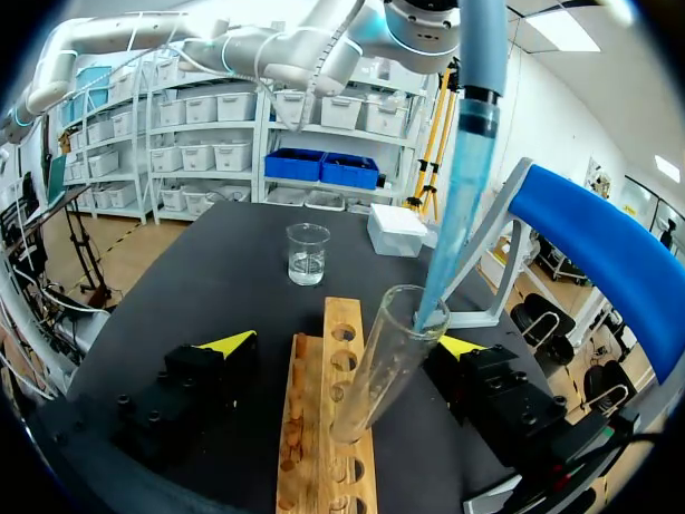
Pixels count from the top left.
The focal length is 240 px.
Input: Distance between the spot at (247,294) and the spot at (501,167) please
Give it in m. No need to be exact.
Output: 2.89 metres.
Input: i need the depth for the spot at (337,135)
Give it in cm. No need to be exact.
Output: 198 centimetres.
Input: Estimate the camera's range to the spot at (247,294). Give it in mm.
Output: 334 millimetres.
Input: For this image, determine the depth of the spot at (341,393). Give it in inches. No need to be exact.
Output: 6 inches.
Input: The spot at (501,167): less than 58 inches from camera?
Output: No.
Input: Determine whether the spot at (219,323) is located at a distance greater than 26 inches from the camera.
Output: No.
